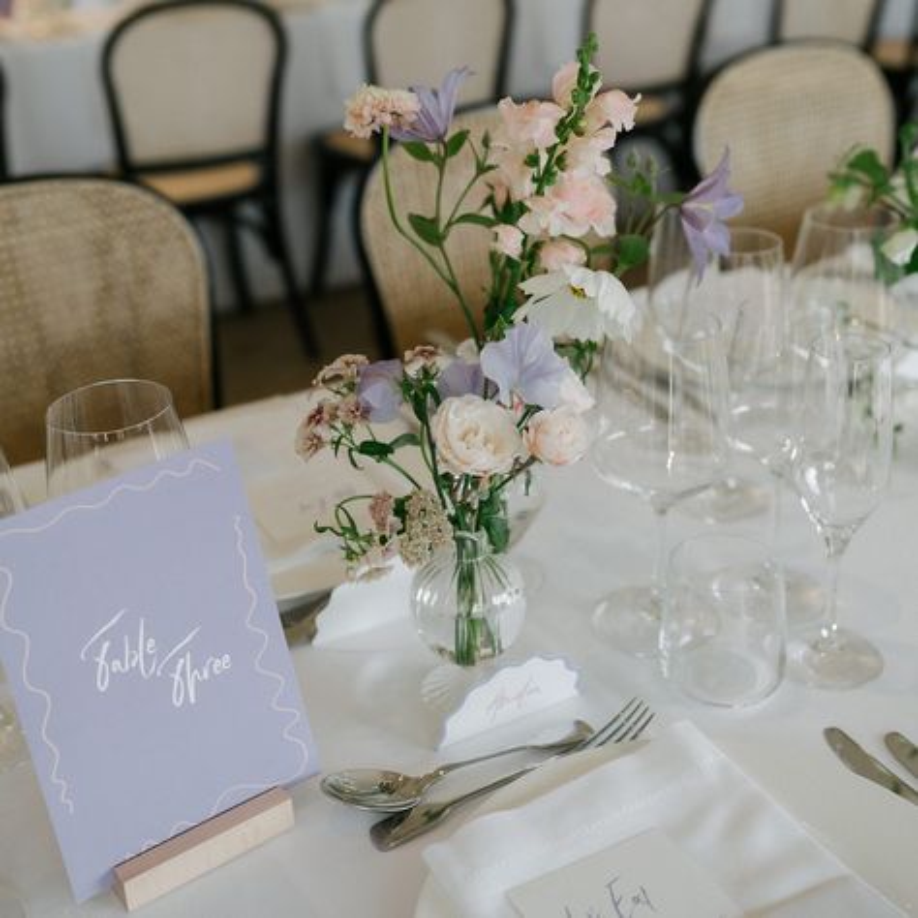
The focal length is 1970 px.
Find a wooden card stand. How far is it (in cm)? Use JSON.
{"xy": [202, 849], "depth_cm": 112.1}
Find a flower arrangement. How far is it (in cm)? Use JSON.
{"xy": [518, 322], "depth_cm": 111.6}
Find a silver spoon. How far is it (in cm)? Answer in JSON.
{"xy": [417, 787], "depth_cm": 117.4}
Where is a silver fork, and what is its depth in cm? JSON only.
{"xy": [444, 808], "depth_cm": 116.0}
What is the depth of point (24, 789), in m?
1.199
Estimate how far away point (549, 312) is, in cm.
112.6
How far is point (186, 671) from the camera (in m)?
1.106
